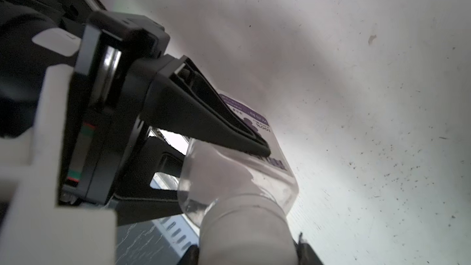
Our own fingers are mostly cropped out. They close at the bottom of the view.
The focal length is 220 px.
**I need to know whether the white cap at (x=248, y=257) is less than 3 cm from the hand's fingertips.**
yes

